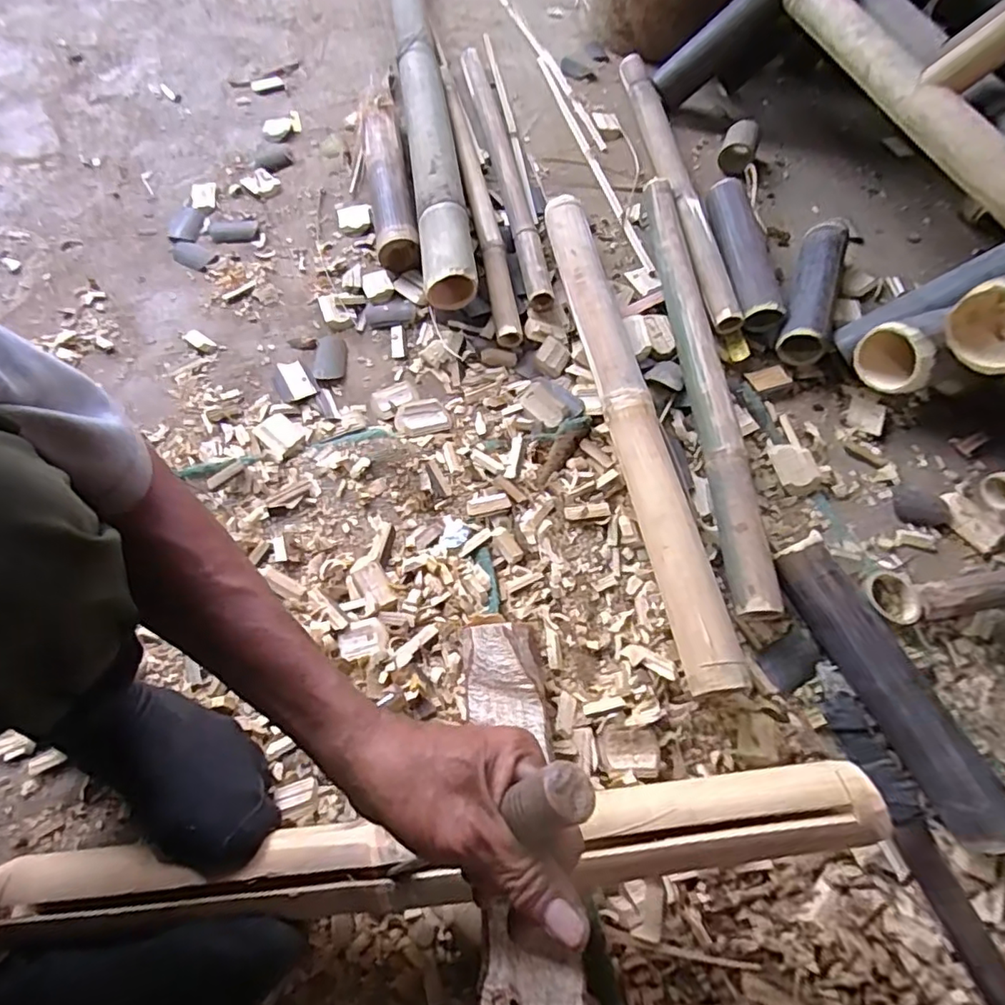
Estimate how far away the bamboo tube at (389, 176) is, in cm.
89.9
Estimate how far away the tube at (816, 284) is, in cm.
79.9
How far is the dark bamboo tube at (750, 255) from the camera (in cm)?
82.7
